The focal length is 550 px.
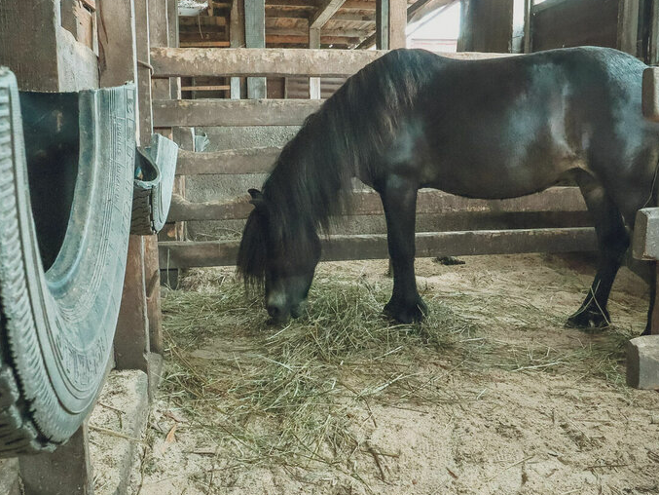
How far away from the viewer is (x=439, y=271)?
4.64m

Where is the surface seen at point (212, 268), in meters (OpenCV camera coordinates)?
(-0.98, 0.17, 4.53)

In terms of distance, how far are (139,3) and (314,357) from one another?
1.74 m

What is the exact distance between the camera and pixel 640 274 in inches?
144

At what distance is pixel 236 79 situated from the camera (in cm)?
982

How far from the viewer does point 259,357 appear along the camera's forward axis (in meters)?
2.51

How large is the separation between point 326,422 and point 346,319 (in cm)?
113

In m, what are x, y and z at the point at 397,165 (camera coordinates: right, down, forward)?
(0.36, -0.44, 2.98)

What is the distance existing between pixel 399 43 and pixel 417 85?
101 centimetres

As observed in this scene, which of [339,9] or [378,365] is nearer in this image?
[378,365]

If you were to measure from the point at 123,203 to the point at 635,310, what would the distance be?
11.4 feet

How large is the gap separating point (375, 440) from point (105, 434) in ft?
2.73

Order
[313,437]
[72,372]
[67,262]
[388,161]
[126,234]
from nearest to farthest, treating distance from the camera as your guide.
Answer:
[72,372], [67,262], [126,234], [313,437], [388,161]

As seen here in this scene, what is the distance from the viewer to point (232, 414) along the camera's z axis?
6.39 feet

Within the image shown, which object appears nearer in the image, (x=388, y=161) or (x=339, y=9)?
(x=388, y=161)

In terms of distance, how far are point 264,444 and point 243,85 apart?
314 inches

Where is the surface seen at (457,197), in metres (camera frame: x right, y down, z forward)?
(0.86, -0.34, 3.78)

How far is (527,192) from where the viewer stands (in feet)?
10.3

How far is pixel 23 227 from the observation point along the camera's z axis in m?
0.44

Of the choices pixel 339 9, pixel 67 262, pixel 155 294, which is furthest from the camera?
pixel 339 9

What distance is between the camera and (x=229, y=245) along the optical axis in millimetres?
3403

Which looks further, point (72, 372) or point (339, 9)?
point (339, 9)

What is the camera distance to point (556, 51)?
9.72 ft
